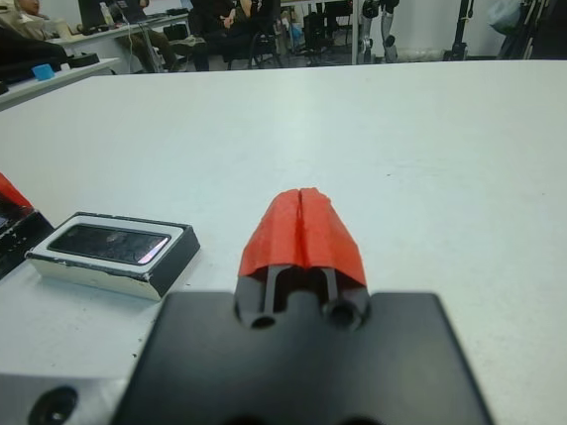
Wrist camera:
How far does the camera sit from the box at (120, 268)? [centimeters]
Approximately 17.5 cm.

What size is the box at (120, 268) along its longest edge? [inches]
Probably 4.2 in.

